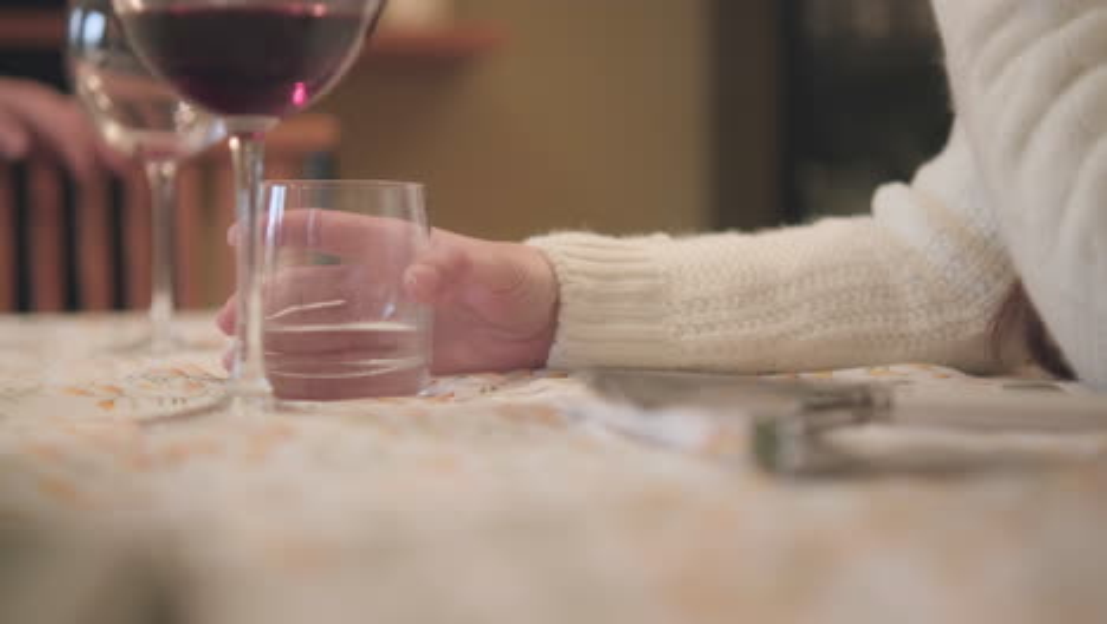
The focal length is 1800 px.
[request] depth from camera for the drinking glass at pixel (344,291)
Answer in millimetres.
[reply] 781
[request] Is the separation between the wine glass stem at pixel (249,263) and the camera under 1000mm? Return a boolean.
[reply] true
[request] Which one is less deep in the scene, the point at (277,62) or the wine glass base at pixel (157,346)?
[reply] point at (277,62)
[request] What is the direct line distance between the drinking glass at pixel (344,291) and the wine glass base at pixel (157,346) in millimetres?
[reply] 270
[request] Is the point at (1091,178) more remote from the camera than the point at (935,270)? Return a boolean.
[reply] false
